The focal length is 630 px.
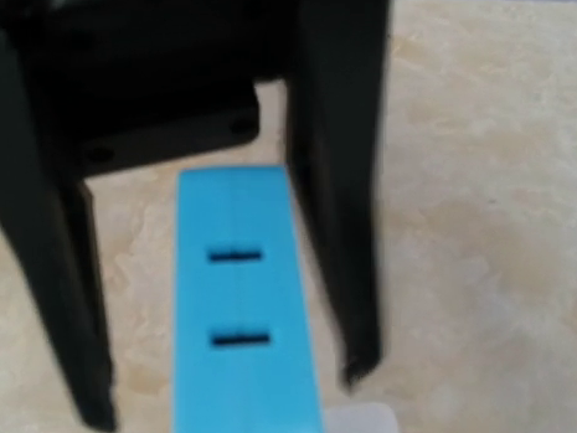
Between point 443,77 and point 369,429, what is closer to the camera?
point 369,429

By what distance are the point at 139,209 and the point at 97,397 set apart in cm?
25.6

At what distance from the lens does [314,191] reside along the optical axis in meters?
0.15

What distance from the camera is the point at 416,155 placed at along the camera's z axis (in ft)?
1.29

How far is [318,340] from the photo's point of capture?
0.30 m

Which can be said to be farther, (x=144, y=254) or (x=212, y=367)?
(x=144, y=254)

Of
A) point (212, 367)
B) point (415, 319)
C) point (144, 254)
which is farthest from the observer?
point (144, 254)

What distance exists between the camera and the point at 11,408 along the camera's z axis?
0.27 meters

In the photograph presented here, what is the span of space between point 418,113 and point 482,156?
57mm

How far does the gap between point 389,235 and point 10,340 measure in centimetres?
20.4

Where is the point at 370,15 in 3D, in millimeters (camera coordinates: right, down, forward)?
(16, -39, 120)

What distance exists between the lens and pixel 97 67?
0.13 meters

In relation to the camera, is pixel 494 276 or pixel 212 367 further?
pixel 494 276

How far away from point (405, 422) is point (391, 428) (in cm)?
3.7

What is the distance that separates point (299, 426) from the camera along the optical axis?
6.4 cm

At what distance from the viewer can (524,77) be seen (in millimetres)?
459

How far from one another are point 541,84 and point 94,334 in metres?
0.42

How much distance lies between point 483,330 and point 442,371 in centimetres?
3.3

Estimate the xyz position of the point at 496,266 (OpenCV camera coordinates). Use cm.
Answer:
(11.0, 2.7, 32.8)

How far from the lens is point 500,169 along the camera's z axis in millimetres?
383

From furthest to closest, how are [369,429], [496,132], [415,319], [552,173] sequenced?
[496,132]
[552,173]
[415,319]
[369,429]

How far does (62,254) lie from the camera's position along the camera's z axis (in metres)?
0.11

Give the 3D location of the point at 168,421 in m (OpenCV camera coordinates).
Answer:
(-0.051, 0.089, 0.265)
